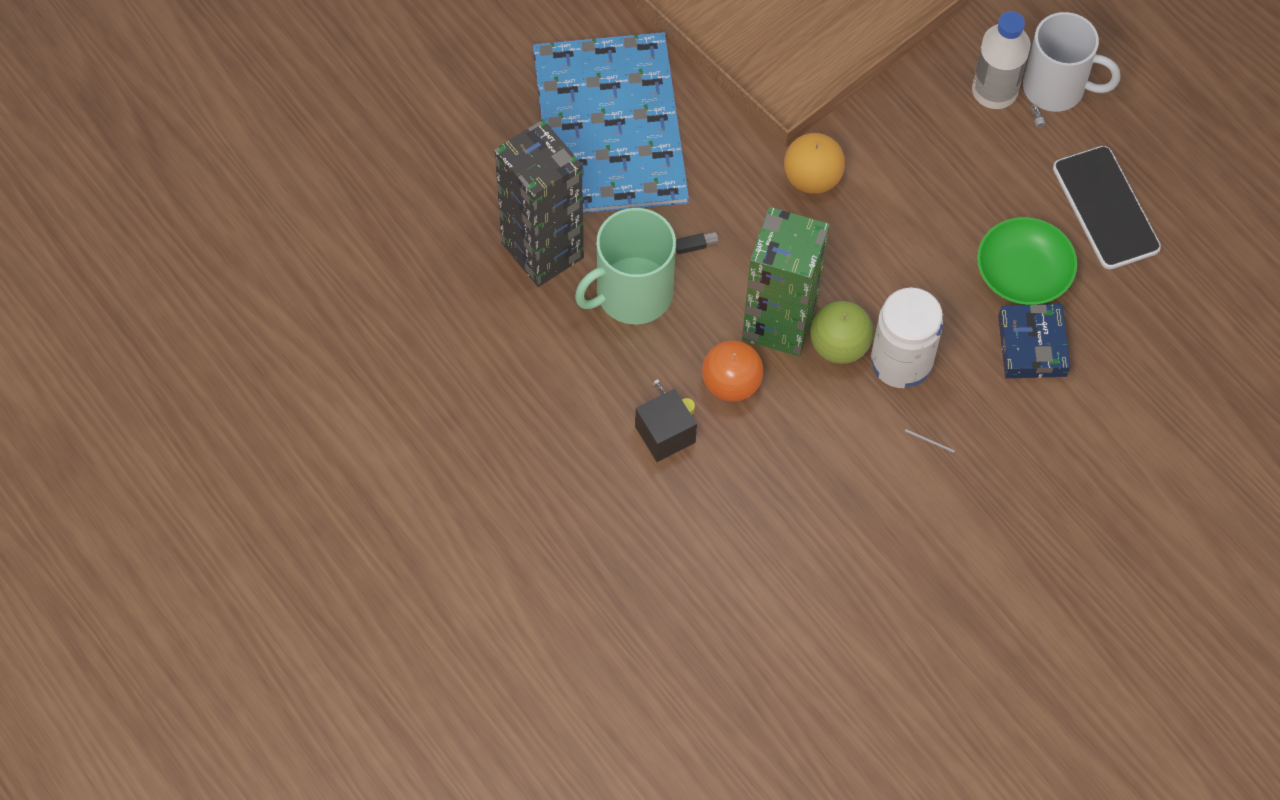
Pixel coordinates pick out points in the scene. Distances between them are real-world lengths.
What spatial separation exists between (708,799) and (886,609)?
0.29 m

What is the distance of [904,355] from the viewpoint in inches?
114.21

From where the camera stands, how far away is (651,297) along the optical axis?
2962 mm

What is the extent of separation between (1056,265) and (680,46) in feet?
1.76

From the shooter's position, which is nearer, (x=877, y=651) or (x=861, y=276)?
(x=877, y=651)

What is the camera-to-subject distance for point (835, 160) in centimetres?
304.5

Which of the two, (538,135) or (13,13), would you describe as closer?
(538,135)

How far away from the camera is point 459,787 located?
2767 millimetres

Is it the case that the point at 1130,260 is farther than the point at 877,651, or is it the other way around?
the point at 1130,260

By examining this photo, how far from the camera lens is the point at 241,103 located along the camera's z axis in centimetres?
313.9

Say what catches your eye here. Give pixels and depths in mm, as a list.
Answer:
- box (784,281): 2850 mm

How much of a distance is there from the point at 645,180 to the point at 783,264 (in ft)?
1.04

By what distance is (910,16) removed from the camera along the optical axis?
320.2 centimetres

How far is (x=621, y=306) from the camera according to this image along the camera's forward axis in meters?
2.98

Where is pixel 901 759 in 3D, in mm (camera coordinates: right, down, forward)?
(282, 387, 2787)

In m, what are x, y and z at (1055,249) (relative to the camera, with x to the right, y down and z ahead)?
(0.490, -0.177, 3.051)

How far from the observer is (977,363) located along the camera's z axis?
9.830 feet

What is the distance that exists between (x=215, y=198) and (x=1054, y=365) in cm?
100.7
